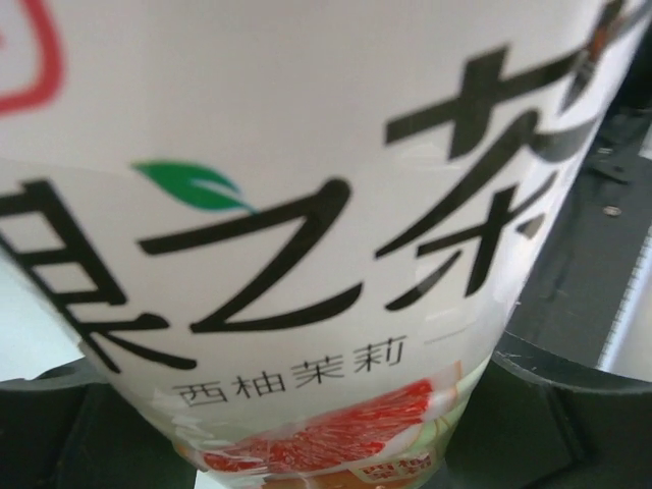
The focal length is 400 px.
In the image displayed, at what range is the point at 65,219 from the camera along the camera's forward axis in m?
0.047

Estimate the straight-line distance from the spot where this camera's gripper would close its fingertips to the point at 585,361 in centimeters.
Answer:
32.4

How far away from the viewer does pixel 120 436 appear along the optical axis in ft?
0.240

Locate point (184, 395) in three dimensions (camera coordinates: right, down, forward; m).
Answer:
(-0.025, 0.025, 0.068)

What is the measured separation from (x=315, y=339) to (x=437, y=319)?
0.019m

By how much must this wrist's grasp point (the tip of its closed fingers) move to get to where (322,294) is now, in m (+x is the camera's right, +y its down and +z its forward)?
(0.001, -0.011, -0.094)

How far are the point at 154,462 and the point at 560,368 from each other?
8.7 centimetres

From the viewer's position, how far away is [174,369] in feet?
0.208

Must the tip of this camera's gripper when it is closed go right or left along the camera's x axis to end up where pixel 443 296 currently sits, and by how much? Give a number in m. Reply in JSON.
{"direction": "right", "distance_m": 0.019}

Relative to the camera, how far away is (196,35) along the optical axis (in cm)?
3.9

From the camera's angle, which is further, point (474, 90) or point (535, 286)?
point (535, 286)

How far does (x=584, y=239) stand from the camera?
1.235 ft

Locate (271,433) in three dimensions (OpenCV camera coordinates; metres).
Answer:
(-0.011, 0.036, 0.077)

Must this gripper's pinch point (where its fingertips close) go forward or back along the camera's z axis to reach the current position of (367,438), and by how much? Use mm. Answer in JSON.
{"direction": "back", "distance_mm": 70}

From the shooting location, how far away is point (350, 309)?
58mm

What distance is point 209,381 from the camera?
0.214 ft

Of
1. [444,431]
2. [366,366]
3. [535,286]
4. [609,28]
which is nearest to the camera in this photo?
[609,28]

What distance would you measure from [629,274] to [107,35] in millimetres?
452

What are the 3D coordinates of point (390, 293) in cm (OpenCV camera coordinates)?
(0.9, 0.7, 5.7)

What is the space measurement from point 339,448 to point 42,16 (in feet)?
0.271

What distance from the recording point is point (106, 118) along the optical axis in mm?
42

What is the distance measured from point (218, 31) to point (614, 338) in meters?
0.433

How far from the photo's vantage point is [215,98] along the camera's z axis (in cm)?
4.2

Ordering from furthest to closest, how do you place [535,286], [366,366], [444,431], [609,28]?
1. [535,286]
2. [444,431]
3. [366,366]
4. [609,28]

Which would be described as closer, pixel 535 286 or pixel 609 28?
pixel 609 28
